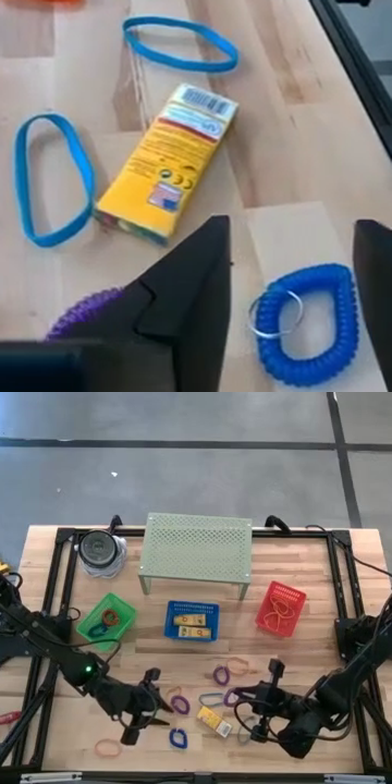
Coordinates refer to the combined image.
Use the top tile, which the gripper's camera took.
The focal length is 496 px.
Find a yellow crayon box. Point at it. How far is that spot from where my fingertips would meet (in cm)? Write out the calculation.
Where the fingertips would meet: at (293, 246), depth ≈ 11.0 cm
Yellow crayon box: at (163, 163), depth ≈ 24.3 cm
Forward = object depth − fingertip depth = 24.3 − 11.0 = 13.3 cm
Right of the fingertips ≈ -5.1 cm
Down from the fingertips ≈ -1.7 cm
Straight-line distance = √(forward² + right² + down²) = √(13.3² + (-5.1)² + (-1.7)²) = 14.3 cm
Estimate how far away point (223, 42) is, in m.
0.319
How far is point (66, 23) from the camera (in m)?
0.313
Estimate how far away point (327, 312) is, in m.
0.223
